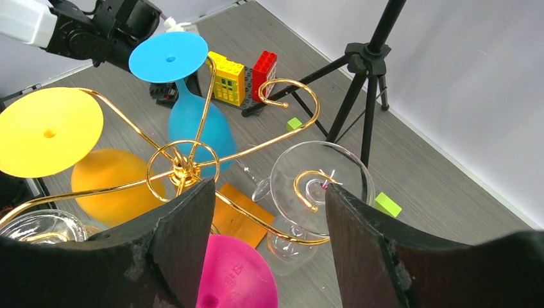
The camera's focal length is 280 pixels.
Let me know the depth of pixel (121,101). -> 0.64 meters.
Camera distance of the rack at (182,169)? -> 0.21 meters.
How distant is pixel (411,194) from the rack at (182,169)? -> 0.52 meters.
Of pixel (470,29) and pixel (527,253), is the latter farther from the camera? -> Nope.
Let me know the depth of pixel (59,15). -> 0.35 meters.
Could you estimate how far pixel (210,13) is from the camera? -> 0.85 meters.
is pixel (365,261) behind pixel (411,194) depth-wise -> Nope.
